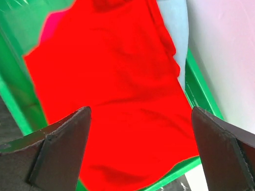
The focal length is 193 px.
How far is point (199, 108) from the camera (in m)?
0.139
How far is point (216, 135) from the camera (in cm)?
10.2
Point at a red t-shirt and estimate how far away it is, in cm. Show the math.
Location: (115, 94)
Edges: (43, 109), (173, 57)
Size in the image = √((173 - 43)² + (109 - 57)²) = 140 px
Real size ≈ 17.8 cm
Depth = focal length · real size / size in the image = 193 · 17.8 / 140 = 24.5 cm
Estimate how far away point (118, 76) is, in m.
0.228
